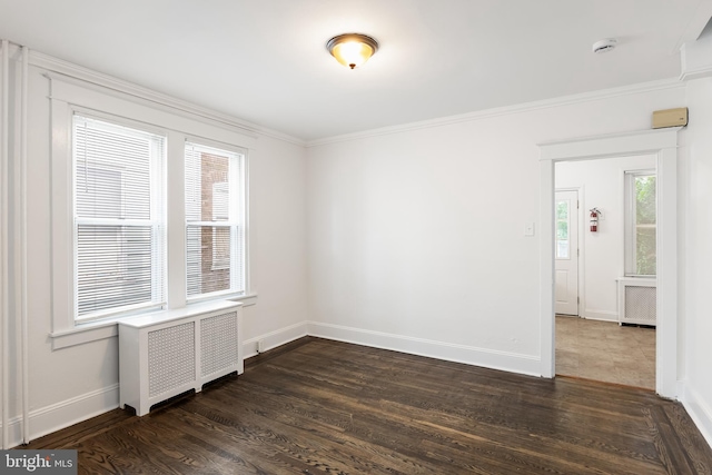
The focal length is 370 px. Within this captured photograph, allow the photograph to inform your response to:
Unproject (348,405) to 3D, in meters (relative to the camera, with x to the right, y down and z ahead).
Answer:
(-0.06, 1.39, 3.07)

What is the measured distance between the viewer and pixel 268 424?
2781 millimetres

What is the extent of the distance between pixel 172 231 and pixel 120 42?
1632 millimetres

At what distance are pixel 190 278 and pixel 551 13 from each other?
368cm

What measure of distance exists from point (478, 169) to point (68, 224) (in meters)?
3.74

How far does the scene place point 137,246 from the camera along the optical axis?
3303 millimetres

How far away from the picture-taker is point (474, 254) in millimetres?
4020

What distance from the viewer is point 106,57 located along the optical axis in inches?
105

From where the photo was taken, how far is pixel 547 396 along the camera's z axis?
3.19 m

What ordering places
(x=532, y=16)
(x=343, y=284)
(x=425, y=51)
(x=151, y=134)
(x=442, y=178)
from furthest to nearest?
(x=343, y=284)
(x=442, y=178)
(x=151, y=134)
(x=425, y=51)
(x=532, y=16)

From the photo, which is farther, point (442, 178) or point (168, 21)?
point (442, 178)

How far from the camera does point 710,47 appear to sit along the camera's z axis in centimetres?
242

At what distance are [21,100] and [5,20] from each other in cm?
53

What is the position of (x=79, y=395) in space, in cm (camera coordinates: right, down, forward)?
(-214, 122, 286)

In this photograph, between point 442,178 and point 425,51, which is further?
point 442,178

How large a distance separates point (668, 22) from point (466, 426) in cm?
294

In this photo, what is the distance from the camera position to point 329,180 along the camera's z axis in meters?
5.02

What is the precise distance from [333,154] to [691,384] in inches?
167

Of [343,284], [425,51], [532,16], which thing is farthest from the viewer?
[343,284]

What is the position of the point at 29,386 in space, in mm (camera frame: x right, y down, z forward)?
(-2284, 1043, 2586)

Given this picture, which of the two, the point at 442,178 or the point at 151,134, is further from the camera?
the point at 442,178

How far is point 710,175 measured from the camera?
2604mm

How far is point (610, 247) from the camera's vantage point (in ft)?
19.2
